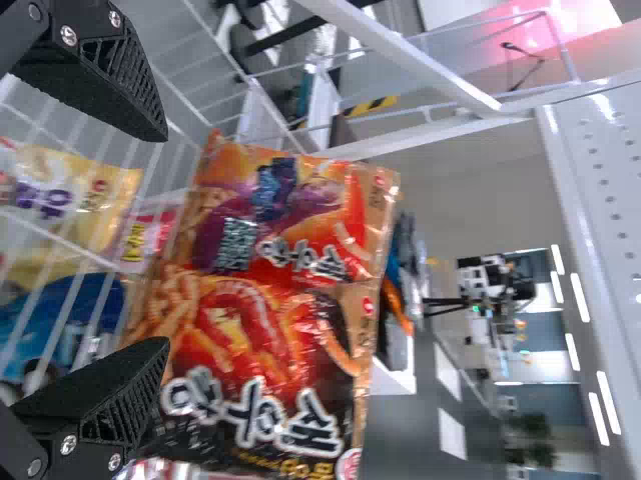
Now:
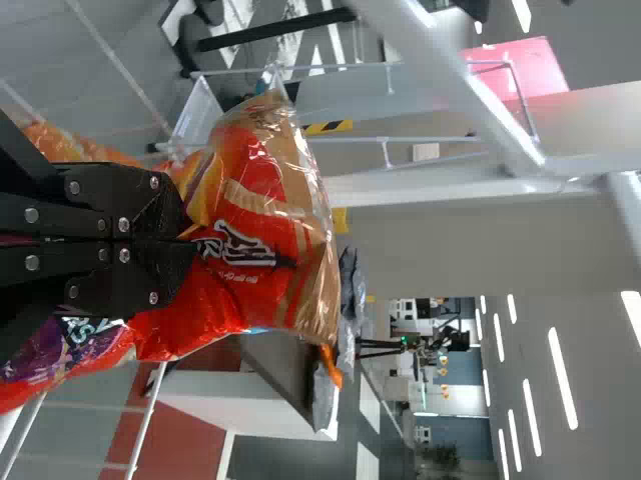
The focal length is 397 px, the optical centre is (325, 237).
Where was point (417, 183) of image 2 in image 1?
[423, 131]
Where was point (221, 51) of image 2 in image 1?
[267, 52]
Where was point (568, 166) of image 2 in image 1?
[512, 106]
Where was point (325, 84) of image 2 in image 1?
[365, 64]
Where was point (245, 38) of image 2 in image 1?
[286, 37]
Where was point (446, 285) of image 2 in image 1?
[506, 241]
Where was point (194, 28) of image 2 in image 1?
[242, 36]
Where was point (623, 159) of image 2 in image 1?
[544, 96]
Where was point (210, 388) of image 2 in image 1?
hidden
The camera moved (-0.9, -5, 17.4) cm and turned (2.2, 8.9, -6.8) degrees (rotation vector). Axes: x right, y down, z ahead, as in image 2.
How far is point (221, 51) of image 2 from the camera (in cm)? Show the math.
In image 1: (267, 52)
Lens distortion: small
Without the rotation = (267, 52) rotated by (-2.2, -8.9, 6.8) degrees = (226, 56)
Parallax in x = 226 - 221 = 5 px, too small to triangulate
Depth by eye: about 238.1 cm
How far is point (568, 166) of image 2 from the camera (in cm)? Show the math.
In image 1: (512, 106)
Lens distortion: small
Without the rotation = (512, 106) rotated by (-2.2, -8.9, 6.8) degrees = (452, 148)
Parallax in x = 452 - 568 = -116 px
Pixels from centre = 452 - 325 = 127 px
Depth = (focal length * move right - pixels from centre * move ahead) / parallax = (397 * (-0.9) - 127 * 17.4) / (-116) = (-357.3 - 2209.8) / (-116) = -2567.1 / (-116) = 22.1 cm
